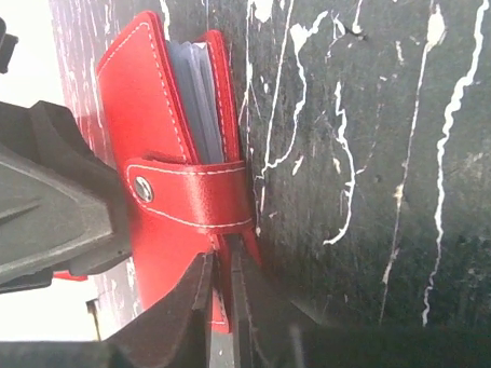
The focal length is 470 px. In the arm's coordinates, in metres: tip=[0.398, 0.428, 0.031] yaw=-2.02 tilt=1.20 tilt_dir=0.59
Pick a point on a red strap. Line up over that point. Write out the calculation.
Red strap: pixel (195, 195)
Spot straight below the gripper: (223, 261)
Gap right in the picture ≈ -0.005 m
Gap up in the picture ≈ 0.021 m
Picture right, in the arm's axes = (cos(yaw), sin(yaw)) = (cos(-2.02), sin(-2.02)) = (-0.434, -0.901)
Picture up, in the arm's axes = (-sin(yaw), cos(yaw)) = (0.901, -0.434)
Move = gap right × picture right + gap up × picture up = -0.005 × (-0.434, -0.901) + 0.021 × (0.901, -0.434) = (0.021, -0.005) m
Goal = tip + move = (0.398, 0.428) + (0.021, -0.005) = (0.419, 0.423) m
Length of the move = √(0.021² + (-0.005)²) = 0.022 m
Already lined up (within 0.02 m)? 0.022 ≥ 0.02, so no
